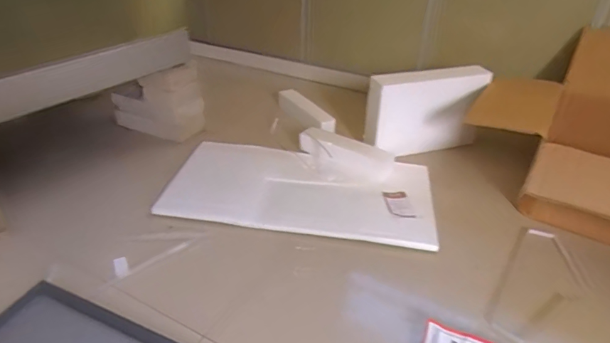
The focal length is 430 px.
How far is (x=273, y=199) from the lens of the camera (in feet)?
2.93

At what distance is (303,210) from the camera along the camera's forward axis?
88.8 centimetres

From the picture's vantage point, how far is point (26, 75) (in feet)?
2.38

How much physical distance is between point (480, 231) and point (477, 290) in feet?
0.53

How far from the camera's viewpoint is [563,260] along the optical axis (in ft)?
2.62

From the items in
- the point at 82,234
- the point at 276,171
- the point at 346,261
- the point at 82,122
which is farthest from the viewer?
the point at 82,122

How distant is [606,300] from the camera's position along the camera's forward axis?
0.73 m

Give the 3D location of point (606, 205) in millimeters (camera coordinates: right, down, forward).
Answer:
(512, 57, 731)

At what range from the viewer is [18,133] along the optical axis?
1.21 meters

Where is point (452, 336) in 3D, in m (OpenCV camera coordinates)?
(0.220, 0.247, 0.641)

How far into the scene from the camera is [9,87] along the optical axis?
2.349 feet

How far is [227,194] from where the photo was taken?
89.3cm

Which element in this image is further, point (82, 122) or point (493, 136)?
point (82, 122)

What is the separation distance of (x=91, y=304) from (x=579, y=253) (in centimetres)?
86.9

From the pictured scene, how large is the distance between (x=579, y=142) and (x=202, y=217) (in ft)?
3.00

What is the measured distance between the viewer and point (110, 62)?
87.6 cm

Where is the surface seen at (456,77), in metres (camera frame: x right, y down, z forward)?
(0.358, -0.222, 1.011)

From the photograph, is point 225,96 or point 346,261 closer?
point 346,261

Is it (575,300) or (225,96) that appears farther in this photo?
(225,96)

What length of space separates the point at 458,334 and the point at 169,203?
1.936 ft

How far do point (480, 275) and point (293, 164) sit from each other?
1.549 ft

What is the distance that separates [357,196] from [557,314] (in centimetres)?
42.1

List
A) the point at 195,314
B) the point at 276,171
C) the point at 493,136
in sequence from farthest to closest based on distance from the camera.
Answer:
the point at 493,136 → the point at 276,171 → the point at 195,314
